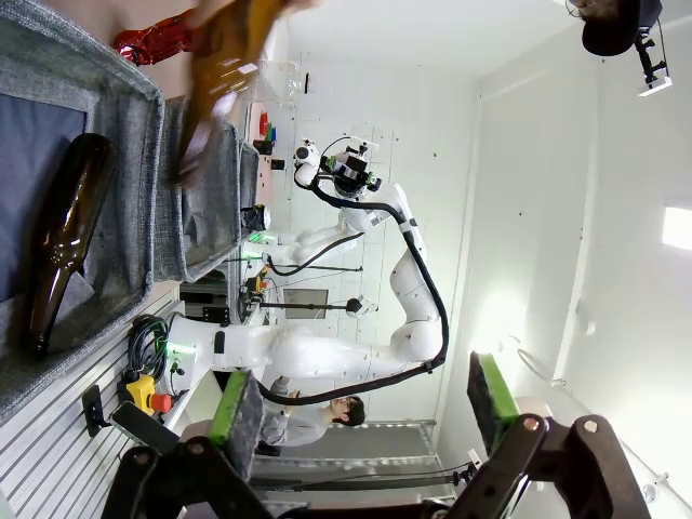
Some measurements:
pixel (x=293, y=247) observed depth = 2.06 metres
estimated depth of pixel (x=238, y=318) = 1.99 metres
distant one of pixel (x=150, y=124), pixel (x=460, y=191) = pixel (x=460, y=191)
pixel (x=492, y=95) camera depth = 3.07 metres
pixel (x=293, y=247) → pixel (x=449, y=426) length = 2.77 metres
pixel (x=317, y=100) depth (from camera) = 3.35 metres
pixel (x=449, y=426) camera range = 3.73 metres
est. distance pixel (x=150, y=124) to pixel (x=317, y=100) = 3.31 metres
